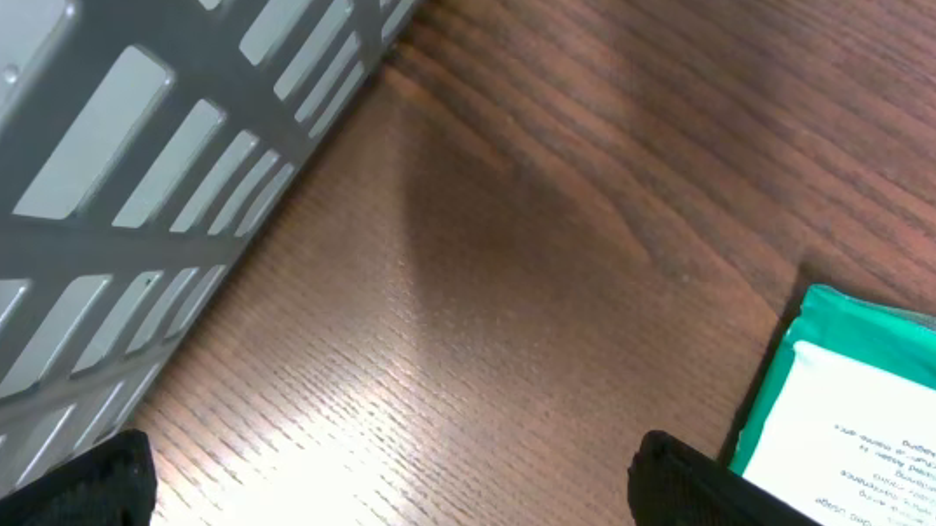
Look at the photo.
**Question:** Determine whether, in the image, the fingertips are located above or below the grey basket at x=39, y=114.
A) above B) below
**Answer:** B

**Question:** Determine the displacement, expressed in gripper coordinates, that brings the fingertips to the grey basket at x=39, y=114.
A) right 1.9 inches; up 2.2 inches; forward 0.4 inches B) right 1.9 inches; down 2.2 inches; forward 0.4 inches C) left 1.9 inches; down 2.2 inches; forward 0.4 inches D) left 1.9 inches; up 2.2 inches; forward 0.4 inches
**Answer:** D

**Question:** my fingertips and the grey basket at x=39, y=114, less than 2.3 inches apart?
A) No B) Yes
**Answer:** A

